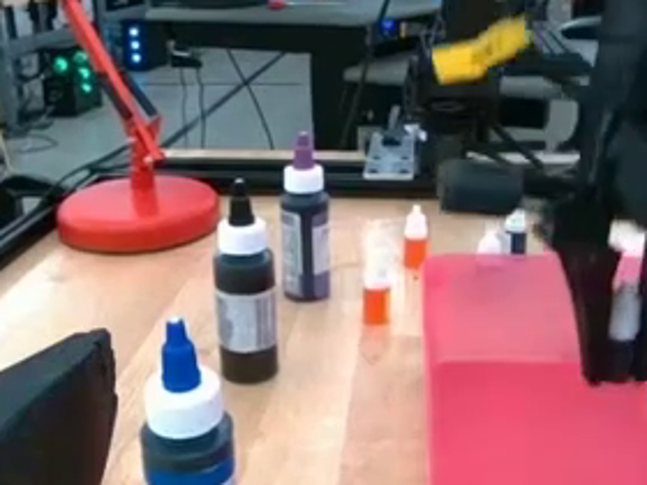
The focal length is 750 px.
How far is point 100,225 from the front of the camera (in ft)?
2.10

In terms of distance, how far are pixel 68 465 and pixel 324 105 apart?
3.680 feet

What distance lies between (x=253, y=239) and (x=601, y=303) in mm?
187

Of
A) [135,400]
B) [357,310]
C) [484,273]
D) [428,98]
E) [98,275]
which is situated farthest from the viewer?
[428,98]

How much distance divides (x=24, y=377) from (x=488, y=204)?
267 mm

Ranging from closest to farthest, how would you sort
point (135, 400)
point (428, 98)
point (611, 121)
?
point (611, 121) < point (135, 400) < point (428, 98)

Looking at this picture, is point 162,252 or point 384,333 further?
point 162,252

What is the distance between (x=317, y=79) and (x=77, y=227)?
61.7cm

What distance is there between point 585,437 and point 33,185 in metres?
0.56

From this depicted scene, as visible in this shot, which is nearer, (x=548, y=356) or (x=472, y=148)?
(x=548, y=356)

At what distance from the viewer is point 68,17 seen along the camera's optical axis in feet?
2.13

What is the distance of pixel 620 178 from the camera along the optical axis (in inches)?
11.82

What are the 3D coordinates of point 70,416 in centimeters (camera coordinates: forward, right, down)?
(8.9, -3.0, 2.1)

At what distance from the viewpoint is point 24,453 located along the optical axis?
0.257 ft

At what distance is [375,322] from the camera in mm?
519

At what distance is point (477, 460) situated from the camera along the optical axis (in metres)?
0.38

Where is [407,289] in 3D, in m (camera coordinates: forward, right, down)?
(0.567, 0.063, 0.035)

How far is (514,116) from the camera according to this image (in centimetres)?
101.0

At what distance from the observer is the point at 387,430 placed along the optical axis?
408mm

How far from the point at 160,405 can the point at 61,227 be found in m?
0.44

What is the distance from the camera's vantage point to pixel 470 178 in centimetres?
32.7

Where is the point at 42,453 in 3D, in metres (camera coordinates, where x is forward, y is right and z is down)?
(0.082, -0.031, 0.023)

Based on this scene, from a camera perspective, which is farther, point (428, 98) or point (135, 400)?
point (428, 98)
